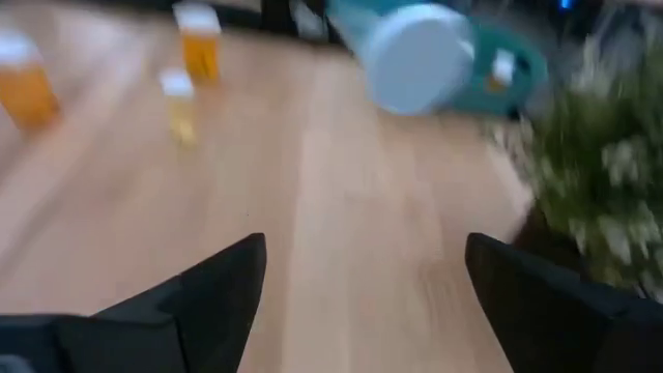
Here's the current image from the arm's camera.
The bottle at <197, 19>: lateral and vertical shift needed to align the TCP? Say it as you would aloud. left one hundred sixty-seven millimetres; up one hundred four millimetres
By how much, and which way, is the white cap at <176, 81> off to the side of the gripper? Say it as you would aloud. left one hundred fifty-two millimetres
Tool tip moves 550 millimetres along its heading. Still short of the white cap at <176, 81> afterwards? no
